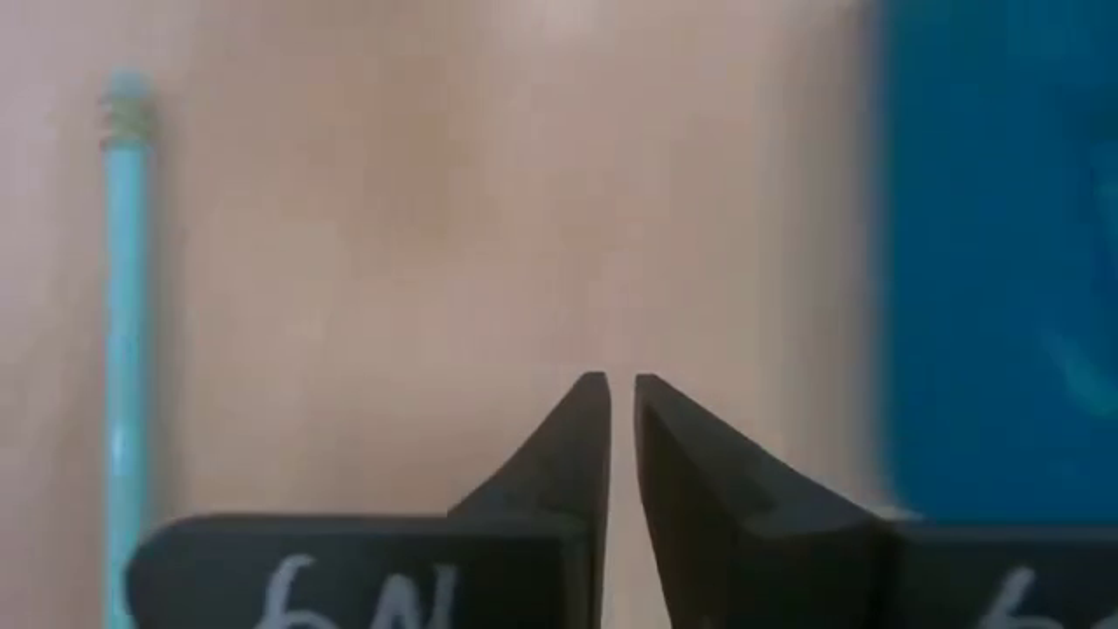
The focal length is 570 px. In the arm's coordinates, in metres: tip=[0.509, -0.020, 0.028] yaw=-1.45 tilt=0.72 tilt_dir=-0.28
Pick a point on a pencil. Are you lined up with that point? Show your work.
Pencil: pixel (121, 315)
Where the gripper would land if lowered vertically: (563, 420)
Offset right in the picture ≈ -0.093 m
Offset up in the picture ≈ 0.016 m
Picture right, in the arm's axes = (cos(yaw), sin(yaw)) = (cos(-1.45), sin(-1.45)) = (0.121, -0.993)
Picture up, in the arm's axes = (-sin(yaw), cos(yaw)) = (0.993, 0.121)
Move = offset right × picture right + offset up × picture up = -0.093 × (0.121, -0.993) + 0.016 × (0.993, 0.121) = (0.005, 0.094) m
Goal = tip + move = (0.509, -0.020) + (0.005, 0.094) = (0.514, 0.074) m
Distance to move = √(0.005² + 0.094²) = 0.094 m
Lined up (within 0.02 m)? 0.094 ≥ 0.02, so no
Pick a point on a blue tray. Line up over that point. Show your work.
Blue tray: pixel (996, 262)
Where the gripper would land if lowered vertically: (563, 420)
Offset right in the picture ≈ 0.135 m
Offset up in the picture ≈ 0.051 m
Picture right, in the arm's axes = (cos(yaw), sin(yaw)) = (cos(-1.45), sin(-1.45)) = (0.121, -0.993)
Picture up, in the arm's axes = (-sin(yaw), cos(yaw)) = (0.993, 0.121)
Move = offset right × picture right + offset up × picture up = 0.135 × (0.121, -0.993) + 0.051 × (0.993, 0.121) = (0.067, -0.128) m
Goal = tip + move = (0.509, -0.020) + (0.067, -0.128) = (0.576, -0.148) m
Distance to move = √(0.067² + (-0.128)²) = 0.144 m
Lined up to begin with (within 0.02 m)? 0.144 ≥ 0.02, so no
